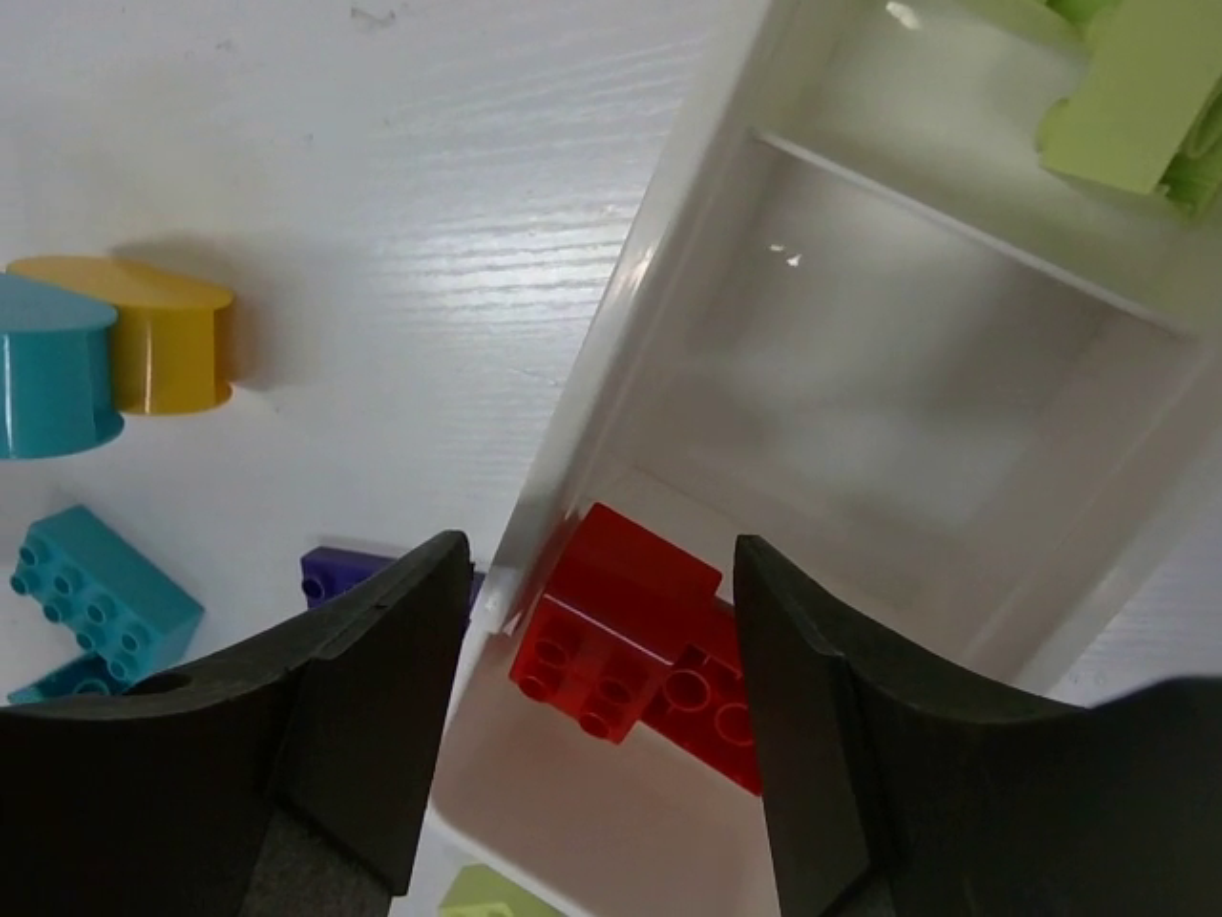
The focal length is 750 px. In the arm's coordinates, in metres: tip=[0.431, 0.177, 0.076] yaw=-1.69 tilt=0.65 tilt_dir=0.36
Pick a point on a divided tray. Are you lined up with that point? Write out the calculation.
Divided tray: pixel (631, 344)
Where the gripper would land if lowered vertically: (620, 526)
Error right in the image ~ 0.007 m
Error up in the image ~ 0.041 m
Image right, in the arm's axes = (cos(yaw), sin(yaw)) = (cos(-1.69), sin(-1.69)) = (-0.119, -0.993)
Image up, in the arm's axes = (-sin(yaw), cos(yaw)) = (0.993, -0.119)
Move = error right * image right + error up * image up = 0.007 * (-0.119, -0.993) + 0.041 * (0.993, -0.119) = (0.040, -0.012) m
Target = tip + move = (0.431, 0.177) + (0.040, -0.012) = (0.471, 0.165) m
Length of the move = sqrt(0.040**2 + (-0.012)**2) = 0.042 m
Lined up (within 0.02 m)? 0.042 >= 0.02, so no
